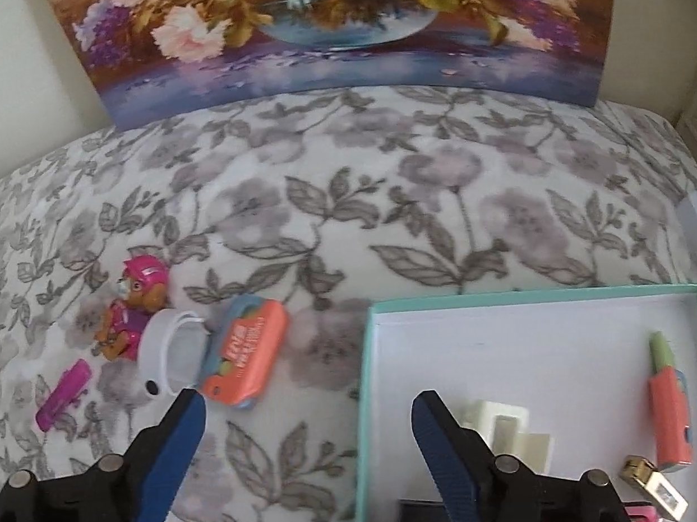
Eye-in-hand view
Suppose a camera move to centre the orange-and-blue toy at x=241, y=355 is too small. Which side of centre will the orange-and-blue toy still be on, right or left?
left
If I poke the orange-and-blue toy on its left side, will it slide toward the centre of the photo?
yes
